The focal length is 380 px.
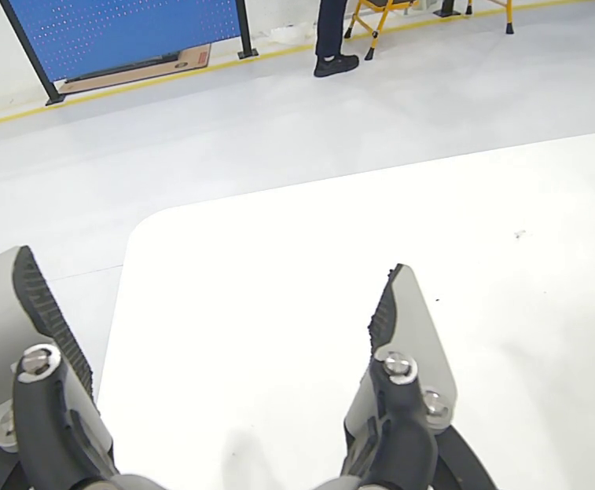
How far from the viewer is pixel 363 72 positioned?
7.358 feet

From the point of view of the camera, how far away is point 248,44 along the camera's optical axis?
8.356 feet

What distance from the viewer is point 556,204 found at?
401mm

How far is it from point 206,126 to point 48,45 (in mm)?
1380

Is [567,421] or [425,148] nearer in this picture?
[567,421]

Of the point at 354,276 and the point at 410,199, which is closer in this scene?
the point at 354,276

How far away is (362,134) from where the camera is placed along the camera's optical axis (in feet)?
5.83

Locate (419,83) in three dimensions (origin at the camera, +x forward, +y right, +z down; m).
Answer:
(2.088, 0.623, -0.833)

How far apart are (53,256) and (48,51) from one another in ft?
5.84

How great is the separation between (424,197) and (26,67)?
2.95 meters

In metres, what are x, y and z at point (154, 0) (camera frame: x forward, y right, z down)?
(2.294, -0.890, -1.551)

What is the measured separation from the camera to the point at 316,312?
323 millimetres

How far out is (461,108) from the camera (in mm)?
1868

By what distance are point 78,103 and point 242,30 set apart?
3.918 feet

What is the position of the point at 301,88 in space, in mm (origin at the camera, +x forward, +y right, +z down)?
(2173, 20, -875)

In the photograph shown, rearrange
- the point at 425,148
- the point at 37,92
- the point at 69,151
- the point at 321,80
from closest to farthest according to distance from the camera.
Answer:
the point at 425,148
the point at 69,151
the point at 321,80
the point at 37,92

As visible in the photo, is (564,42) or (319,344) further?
(564,42)

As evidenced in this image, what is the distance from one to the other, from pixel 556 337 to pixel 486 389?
0.240ft

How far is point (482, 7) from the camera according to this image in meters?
2.79

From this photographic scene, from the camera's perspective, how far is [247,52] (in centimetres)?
255.0

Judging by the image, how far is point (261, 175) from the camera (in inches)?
63.85

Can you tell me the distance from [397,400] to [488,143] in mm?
1791

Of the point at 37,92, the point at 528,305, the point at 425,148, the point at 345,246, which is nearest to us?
the point at 528,305
